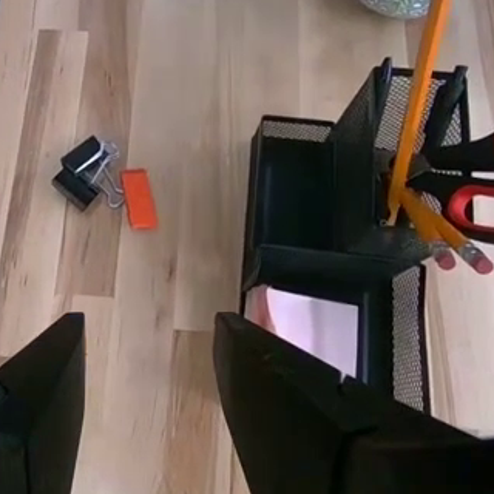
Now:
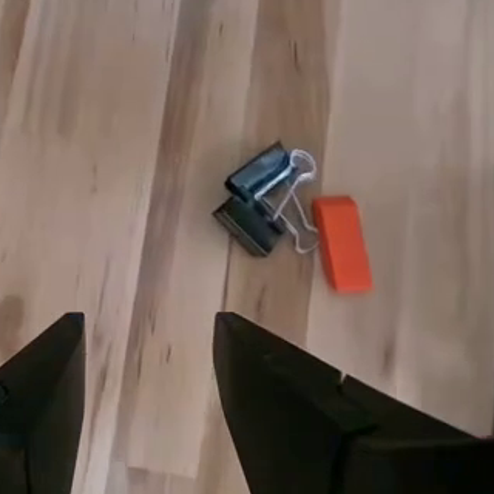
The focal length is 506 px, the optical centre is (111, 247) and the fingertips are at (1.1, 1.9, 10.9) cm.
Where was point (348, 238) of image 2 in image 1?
[142, 195]
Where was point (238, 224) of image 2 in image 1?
[70, 191]
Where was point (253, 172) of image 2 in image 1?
[79, 156]
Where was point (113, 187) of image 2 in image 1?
out of view
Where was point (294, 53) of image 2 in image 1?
[108, 81]
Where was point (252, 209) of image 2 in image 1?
[77, 180]
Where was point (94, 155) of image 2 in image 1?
out of view
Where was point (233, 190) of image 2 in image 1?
[65, 166]
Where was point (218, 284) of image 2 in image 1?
[59, 232]
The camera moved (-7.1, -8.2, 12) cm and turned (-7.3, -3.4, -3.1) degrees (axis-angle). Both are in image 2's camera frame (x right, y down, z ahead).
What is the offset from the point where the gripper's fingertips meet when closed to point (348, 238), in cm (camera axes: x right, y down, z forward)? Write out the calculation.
Same point in image 1: (142, 195)
Lens distortion: small
Without the rotation = (142, 195) rotated by (7.3, 3.4, 3.1) degrees = (178, 131)
Disparity in x = 178 − 348 = -170 px
Pixels from centre = 178 − 111 = 67 px
Depth = (focal length × move right − pixels from centre × move ahead) / disparity = (506 × (-7.1) − 67 × 12) / (-170) = (-3592.6 − 804) / (-170) = -4396.6 / (-170) = 25.9 cm
Right of the camera = (x − centre x) × depth / focal length = (348 − 111) × 25.9 / 506 = 12.1 cm
Down from the camera = (y − centre y) × depth / focal length = (238 − 247) × 25.9 / 506 = -0.5 cm
Offset = (right, down, depth) − fingertips = (12.1, -0.5, 25.9) − (1.1, 1.9, 10.9) = (11.0, -2.4, 15.0) cm
Between the fingers? no
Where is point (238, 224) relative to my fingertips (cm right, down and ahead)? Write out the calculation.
Same point in image 1: (70, 191)
Lens distortion: small
Without the rotation = (70, 191) rotated by (7.3, 3.4, 3.1) degrees = (104, 123)
Disparity in x = 104 − 238 = -134 px
Pixels from centre = 104 − 111 = -7 px
Depth = (focal length × move right − pixels from centre × move ahead) / disparity = (506 × (-7.1) − (-7) × 12) / (-134) = (-3592.6 − (-84)) / (-134) = -3508.6 / (-134) = 26.2 cm
Right of the camera = (x − centre x) × depth / focal length = (238 − 111) × 26.2 / 506 = 6.6 cm
Down from the camera = (y − centre y) × depth / focal length = (224 − 247) × 26.2 / 506 = -1.2 cm
Offset = (right, down, depth) − fingertips = (6.6, -1.2, 26.2) − (1.1, 1.9, 10.9) = (5.5, -3.1, 15.3) cm
Between the fingers? no
